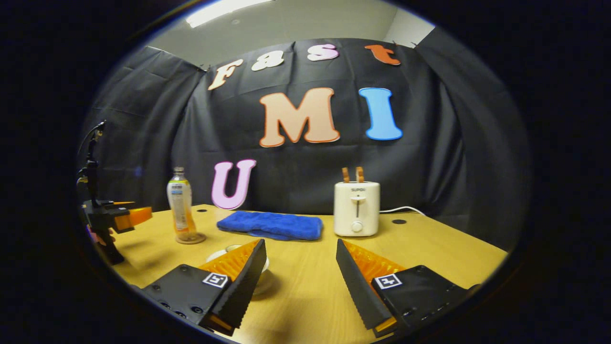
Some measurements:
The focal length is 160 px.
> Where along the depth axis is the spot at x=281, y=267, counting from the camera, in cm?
26.2 cm from the camera.
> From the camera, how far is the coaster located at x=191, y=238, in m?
It's roughly 0.310 m from the lens.
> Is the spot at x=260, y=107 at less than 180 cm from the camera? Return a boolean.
True
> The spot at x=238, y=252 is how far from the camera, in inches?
The depth is 4.3 in.
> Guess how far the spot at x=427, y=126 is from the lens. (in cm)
The spot at x=427, y=126 sits about 52.7 cm away.
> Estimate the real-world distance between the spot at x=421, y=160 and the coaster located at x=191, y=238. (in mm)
Estimated: 943 mm.
